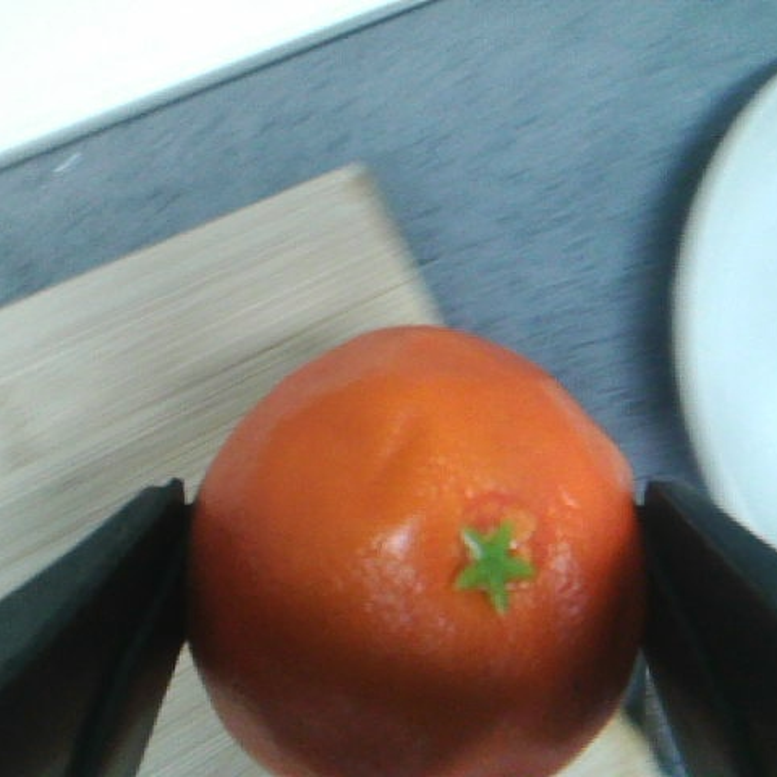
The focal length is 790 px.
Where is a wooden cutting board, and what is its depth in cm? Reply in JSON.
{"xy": [97, 389], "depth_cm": 18.2}
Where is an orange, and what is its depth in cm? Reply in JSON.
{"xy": [418, 562], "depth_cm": 8.8}
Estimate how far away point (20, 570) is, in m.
0.172
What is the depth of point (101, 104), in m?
0.202
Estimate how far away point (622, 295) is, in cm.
23.2
